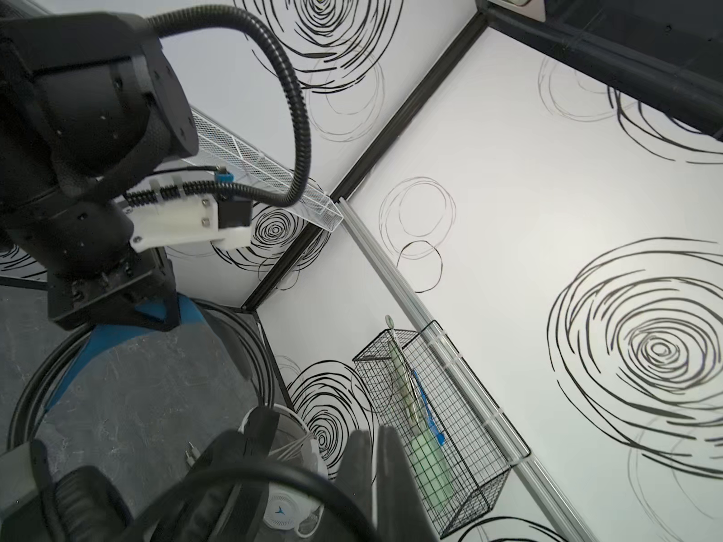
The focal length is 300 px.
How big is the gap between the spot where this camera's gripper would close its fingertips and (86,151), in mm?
197

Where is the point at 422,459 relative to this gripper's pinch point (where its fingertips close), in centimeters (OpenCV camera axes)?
(8.7, 20.3, 33.9)

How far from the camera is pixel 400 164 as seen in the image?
0.789 meters

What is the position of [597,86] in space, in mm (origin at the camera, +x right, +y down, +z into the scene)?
(443, -324, 551)

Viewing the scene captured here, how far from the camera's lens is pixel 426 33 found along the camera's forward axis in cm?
68.0

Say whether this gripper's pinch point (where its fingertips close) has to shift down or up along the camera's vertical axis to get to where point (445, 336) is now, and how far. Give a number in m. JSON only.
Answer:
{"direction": "down", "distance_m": 0.071}

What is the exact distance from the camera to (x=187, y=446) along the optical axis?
1.821 ft

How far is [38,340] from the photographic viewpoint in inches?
19.96

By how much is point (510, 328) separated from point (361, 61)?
1.963ft

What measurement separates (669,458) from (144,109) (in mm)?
692

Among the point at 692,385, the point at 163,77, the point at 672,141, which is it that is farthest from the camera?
the point at 672,141

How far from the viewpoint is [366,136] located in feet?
2.568

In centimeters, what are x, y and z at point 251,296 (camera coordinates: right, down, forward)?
(-34.1, 7.6, 96.0)

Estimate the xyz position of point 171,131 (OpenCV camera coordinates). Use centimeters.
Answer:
(-11.0, -7.6, 18.0)

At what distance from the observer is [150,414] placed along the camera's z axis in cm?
54.8

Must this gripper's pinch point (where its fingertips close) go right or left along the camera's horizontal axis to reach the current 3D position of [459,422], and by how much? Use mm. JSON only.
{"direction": "right", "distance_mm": 183}

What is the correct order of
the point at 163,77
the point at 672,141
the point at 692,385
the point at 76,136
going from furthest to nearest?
the point at 672,141 > the point at 692,385 > the point at 163,77 > the point at 76,136

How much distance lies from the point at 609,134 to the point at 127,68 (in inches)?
26.96

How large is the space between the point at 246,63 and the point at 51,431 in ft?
2.016

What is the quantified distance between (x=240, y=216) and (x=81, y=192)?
0.340 feet

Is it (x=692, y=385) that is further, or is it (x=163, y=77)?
(x=692, y=385)

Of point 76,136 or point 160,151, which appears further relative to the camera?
point 160,151

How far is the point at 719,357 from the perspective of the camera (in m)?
0.405

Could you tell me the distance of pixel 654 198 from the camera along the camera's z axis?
1.560ft

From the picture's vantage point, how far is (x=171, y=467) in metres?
0.516

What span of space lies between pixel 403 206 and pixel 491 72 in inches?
13.52

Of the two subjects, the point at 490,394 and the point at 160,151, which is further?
the point at 490,394
